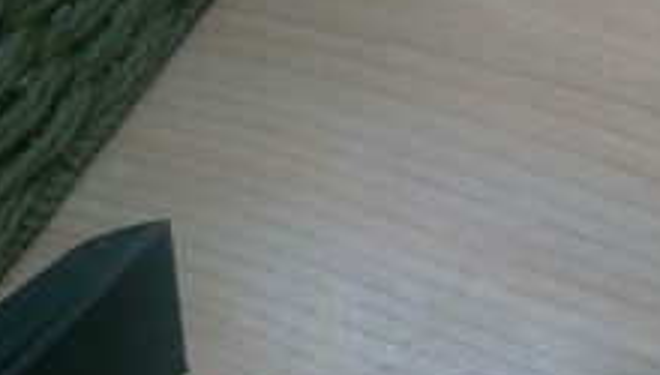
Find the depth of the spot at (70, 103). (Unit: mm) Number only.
148
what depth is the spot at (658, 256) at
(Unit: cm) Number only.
13
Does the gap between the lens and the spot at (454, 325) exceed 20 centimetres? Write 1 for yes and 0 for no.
0
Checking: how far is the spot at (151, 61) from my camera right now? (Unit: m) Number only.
0.17
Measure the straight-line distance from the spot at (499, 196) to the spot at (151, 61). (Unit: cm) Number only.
9
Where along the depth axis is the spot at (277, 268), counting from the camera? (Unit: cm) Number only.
14
